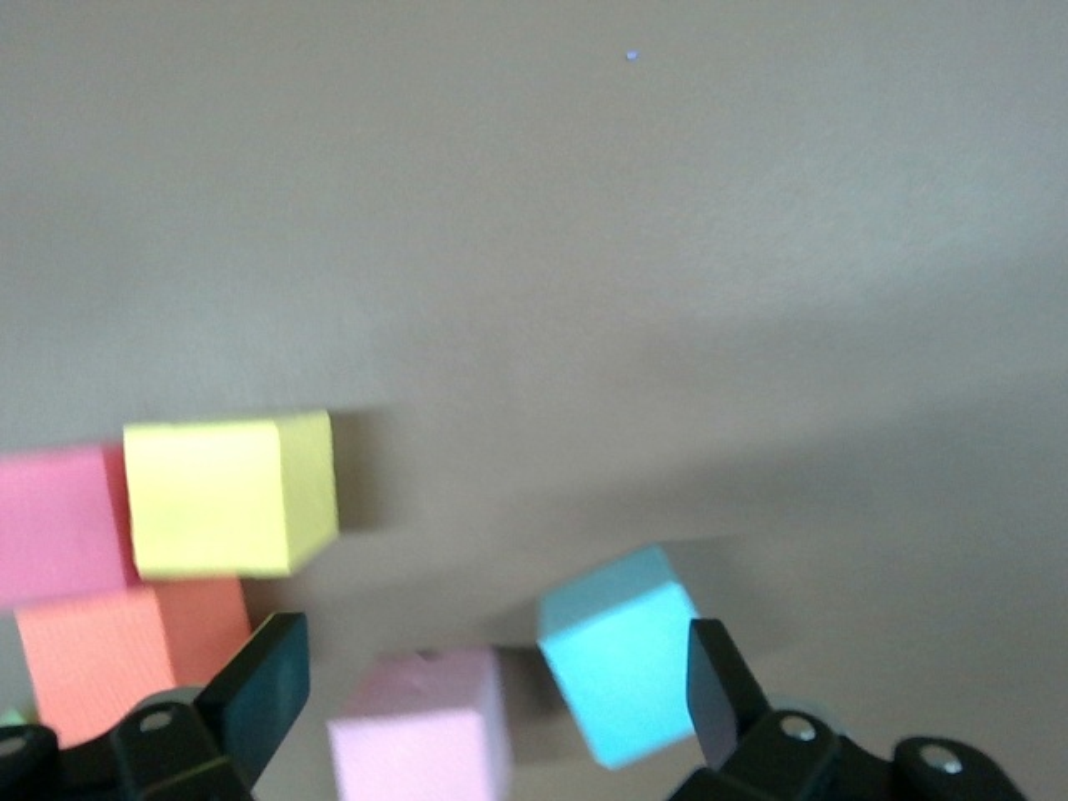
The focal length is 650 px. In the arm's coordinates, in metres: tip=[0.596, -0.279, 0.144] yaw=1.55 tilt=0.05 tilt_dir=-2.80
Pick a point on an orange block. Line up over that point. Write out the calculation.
Orange block: pixel (102, 651)
Going straight down, the gripper lands at: (524, 524)
Error right in the image: about -0.168 m
Error up in the image: about -0.037 m
Image right, in the arm's axes = (cos(yaw), sin(yaw)) = (cos(1.55), sin(1.55)) = (0.021, 1.000)
Image up, in the arm's axes = (-sin(yaw), cos(yaw)) = (-1.000, 0.021)
Move = error right * image right + error up * image up = -0.168 * (0.021, 1.000) + (-0.037) * (-1.000, 0.021) = (0.033, -0.169) m
Goal = tip + move = (0.596, -0.279) + (0.033, -0.169) = (0.629, -0.448) m
Distance to move = sqrt(0.033^2 + (-0.169)^2) = 0.172 m
Lined up to begin with (within 0.02 m)? 0.172 >= 0.02, so no
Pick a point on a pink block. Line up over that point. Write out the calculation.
Pink block: pixel (64, 504)
Going straight down, the gripper lands at: (524, 524)
Error right in the image: about -0.183 m
Error up in the image: about 0.023 m
Image right, in the arm's axes = (cos(yaw), sin(yaw)) = (cos(1.55), sin(1.55)) = (0.021, 1.000)
Image up, in the arm's axes = (-sin(yaw), cos(yaw)) = (-1.000, 0.021)
Move = error right * image right + error up * image up = -0.183 * (0.021, 1.000) + 0.023 * (-1.000, 0.021) = (-0.027, -0.183) m
Goal = tip + move = (0.596, -0.279) + (-0.027, -0.183) = (0.569, -0.462) m
Distance to move = sqrt((-0.027)^2 + (-0.183)^2) = 0.185 m
Lined up to begin with (within 0.02 m)? 0.185 >= 0.02, so no
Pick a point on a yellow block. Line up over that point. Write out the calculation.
Yellow block: pixel (236, 496)
Going straight down, the gripper lands at: (524, 524)
Error right in the image: about -0.112 m
Error up in the image: about 0.026 m
Image right, in the arm's axes = (cos(yaw), sin(yaw)) = (cos(1.55), sin(1.55)) = (0.021, 1.000)
Image up, in the arm's axes = (-sin(yaw), cos(yaw)) = (-1.000, 0.021)
Move = error right * image right + error up * image up = -0.112 * (0.021, 1.000) + 0.026 * (-1.000, 0.021) = (-0.028, -0.111) m
Goal = tip + move = (0.596, -0.279) + (-0.028, -0.111) = (0.568, -0.390) m
Distance to move = sqrt((-0.028)^2 + (-0.111)^2) = 0.114 m
Lined up to begin with (within 0.02 m)? 0.114 >= 0.02, so no
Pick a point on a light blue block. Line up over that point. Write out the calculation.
Light blue block: pixel (613, 626)
Going straight down, the gripper lands at: (524, 524)
Error right in the image: about 0.038 m
Error up in the image: about -0.028 m
Image right, in the arm's axes = (cos(yaw), sin(yaw)) = (cos(1.55), sin(1.55)) = (0.021, 1.000)
Image up, in the arm's axes = (-sin(yaw), cos(yaw)) = (-1.000, 0.021)
Move = error right * image right + error up * image up = 0.038 * (0.021, 1.000) + (-0.028) * (-1.000, 0.021) = (0.029, 0.037) m
Goal = tip + move = (0.596, -0.279) + (0.029, 0.037) = (0.625, -0.242) m
Distance to move = sqrt(0.029^2 + 0.037^2) = 0.047 m
Lined up to begin with (within 0.02 m)? 0.047 >= 0.02, so no
